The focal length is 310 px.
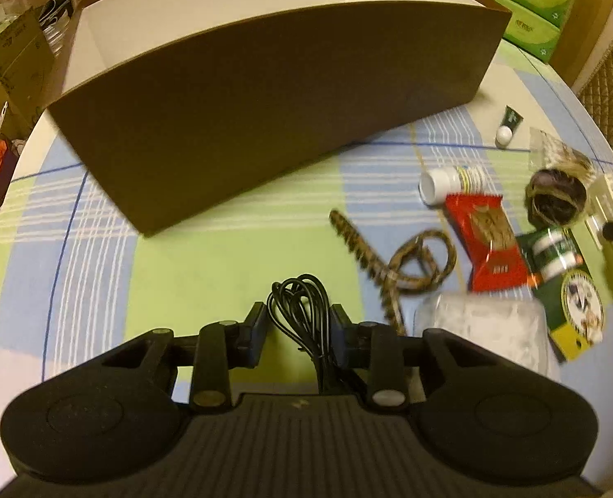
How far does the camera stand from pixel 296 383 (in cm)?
15.4

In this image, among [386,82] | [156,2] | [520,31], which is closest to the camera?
[386,82]

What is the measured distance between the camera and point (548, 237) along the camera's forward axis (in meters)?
0.169

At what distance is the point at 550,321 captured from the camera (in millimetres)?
165

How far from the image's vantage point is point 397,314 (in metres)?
0.149

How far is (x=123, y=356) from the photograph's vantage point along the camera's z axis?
0.076 metres

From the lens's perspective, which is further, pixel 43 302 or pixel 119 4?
pixel 119 4

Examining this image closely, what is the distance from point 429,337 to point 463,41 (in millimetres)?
219

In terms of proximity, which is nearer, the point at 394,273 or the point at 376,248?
the point at 394,273

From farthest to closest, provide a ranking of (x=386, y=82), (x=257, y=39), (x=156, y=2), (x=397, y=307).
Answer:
(x=156, y=2), (x=386, y=82), (x=397, y=307), (x=257, y=39)

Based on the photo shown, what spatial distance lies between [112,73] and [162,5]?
249 mm

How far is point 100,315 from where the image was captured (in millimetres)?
163

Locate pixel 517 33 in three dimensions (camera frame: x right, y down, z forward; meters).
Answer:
(0.370, -0.365, 0.329)

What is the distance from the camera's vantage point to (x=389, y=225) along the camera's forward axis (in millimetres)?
200

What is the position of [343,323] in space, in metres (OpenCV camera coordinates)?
(0.015, 0.029, 0.117)

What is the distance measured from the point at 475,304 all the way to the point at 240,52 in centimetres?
17.6

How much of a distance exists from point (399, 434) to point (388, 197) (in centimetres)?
18.0

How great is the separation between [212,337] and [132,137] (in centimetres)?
10.0

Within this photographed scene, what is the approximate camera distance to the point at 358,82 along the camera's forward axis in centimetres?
16.8

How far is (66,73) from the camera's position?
10.9 centimetres

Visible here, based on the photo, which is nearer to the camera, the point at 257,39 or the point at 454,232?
the point at 257,39

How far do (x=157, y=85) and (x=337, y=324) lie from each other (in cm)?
12.6

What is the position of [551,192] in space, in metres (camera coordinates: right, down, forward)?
(0.190, -0.041, 0.177)
